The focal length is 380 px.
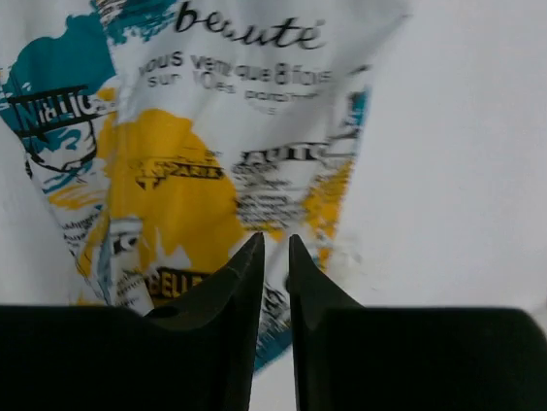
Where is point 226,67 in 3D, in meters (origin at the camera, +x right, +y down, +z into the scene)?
(-0.031, -0.090, 0.247)

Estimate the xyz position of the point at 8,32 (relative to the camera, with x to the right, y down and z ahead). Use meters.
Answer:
(-0.136, -0.089, 0.197)

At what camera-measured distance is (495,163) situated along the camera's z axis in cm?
41.1

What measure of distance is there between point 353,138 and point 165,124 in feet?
0.518

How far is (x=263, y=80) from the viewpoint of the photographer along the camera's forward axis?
0.861 ft

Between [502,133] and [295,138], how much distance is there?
0.868 ft

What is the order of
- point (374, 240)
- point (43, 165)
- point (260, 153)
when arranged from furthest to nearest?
point (374, 240), point (260, 153), point (43, 165)

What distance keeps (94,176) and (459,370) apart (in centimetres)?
23.8

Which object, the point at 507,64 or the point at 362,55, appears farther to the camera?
the point at 507,64

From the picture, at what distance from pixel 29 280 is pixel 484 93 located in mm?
421

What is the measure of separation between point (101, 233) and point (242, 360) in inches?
6.83

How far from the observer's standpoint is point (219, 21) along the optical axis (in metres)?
0.237

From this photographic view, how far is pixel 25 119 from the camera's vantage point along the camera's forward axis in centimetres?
21.2

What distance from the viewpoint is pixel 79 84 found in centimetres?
21.4

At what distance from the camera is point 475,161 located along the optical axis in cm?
39.6

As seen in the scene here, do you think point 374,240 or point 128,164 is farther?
point 374,240

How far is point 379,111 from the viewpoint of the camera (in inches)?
12.73

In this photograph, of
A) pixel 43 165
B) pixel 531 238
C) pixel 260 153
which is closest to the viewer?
pixel 43 165

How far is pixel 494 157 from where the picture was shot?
407mm

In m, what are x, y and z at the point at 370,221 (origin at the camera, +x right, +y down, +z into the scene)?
(0.091, 0.014, 0.356)

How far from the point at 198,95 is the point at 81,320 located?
22.3 cm

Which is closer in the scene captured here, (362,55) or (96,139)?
(96,139)

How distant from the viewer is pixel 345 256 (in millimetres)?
357
